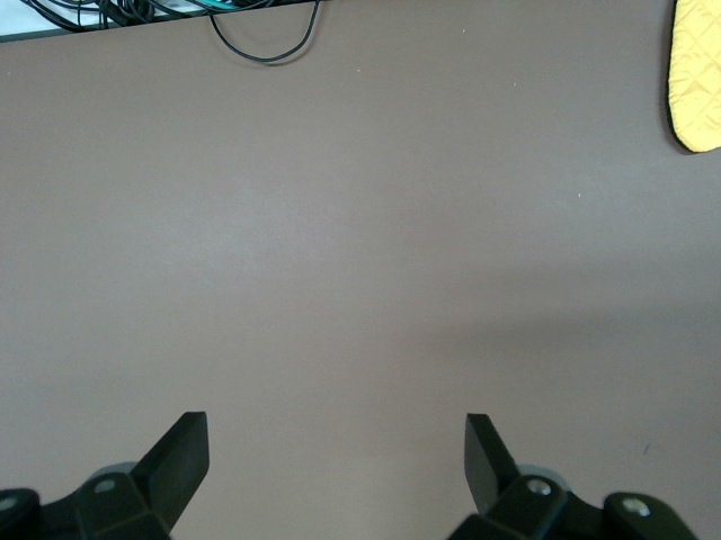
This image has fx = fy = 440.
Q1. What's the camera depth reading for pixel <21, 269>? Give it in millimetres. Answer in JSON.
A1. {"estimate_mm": 659}

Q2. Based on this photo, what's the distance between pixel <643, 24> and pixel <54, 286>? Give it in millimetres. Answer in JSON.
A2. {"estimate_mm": 928}

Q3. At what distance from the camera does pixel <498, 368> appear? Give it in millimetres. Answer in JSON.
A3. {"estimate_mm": 628}

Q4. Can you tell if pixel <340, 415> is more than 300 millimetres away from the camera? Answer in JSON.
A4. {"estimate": true}

